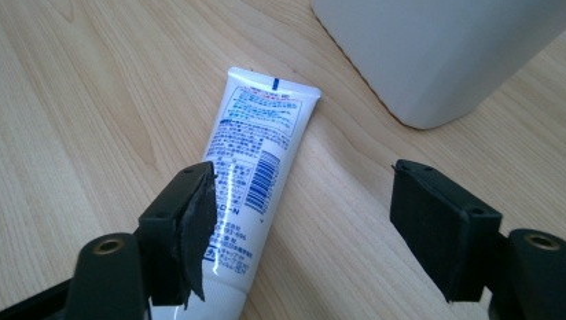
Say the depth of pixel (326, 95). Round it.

20 centimeters

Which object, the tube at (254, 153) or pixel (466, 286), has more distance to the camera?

The tube at (254, 153)

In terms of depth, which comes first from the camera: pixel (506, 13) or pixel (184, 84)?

Pixel (506, 13)

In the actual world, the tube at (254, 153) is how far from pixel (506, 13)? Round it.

12 centimeters

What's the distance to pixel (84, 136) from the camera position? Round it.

18 centimeters

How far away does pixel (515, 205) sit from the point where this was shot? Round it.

18 centimeters

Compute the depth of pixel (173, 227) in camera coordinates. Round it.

6 centimeters

